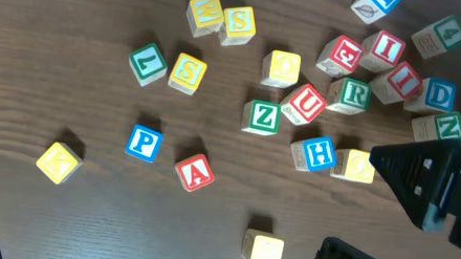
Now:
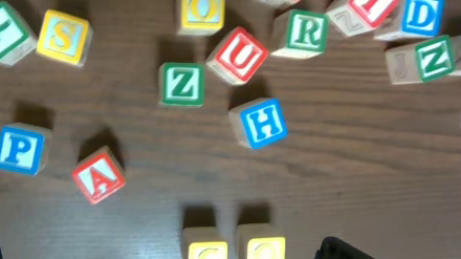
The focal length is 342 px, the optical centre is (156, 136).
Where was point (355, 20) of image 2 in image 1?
[390, 92]
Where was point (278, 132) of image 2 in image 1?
[329, 162]
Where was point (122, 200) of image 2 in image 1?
[203, 197]
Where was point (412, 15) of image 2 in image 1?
[433, 94]
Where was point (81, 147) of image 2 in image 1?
[179, 152]
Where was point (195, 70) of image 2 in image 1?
[274, 108]
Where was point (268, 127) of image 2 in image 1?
[322, 157]
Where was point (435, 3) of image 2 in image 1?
[449, 88]
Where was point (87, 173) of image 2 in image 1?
[188, 168]
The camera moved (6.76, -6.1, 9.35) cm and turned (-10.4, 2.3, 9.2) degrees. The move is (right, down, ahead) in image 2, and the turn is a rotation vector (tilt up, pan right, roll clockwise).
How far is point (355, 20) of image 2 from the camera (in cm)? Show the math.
Same point in image 1: (390, 92)
Lens distortion: small
Corrected for the turn = (390, 92) rotated by (10.4, -2.3, -9.2) degrees = (366, -9)
Disparity in y = -9 - 20 = -29 px
Pixels from centre = -9 - 136 = -145 px
Depth = (focal length · move down - pixels from centre · move ahead) / disparity = (342 · (-6.1) - (-145) · 9.35) / (-29) = (-2086.2 - (-1355.75)) / (-29) = -730.45 / (-29) = 25.2 cm
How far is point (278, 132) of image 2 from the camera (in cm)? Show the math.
Same point in image 1: (329, 162)
Lens distortion: small
Corrected for the turn = (329, 162) rotated by (10.4, -2.3, -9.2) degrees = (311, 73)
Disparity in y = 73 - 132 = -59 px
Pixels from centre = 73 - 136 = -63 px
Depth = (focal length · move down - pixels from centre · move ahead) / disparity = (342 · (-6.1) - (-63) · 9.35) / (-59) = (-2086.2 - (-589.05)) / (-59) = -1497.15 / (-59) = 25.4 cm
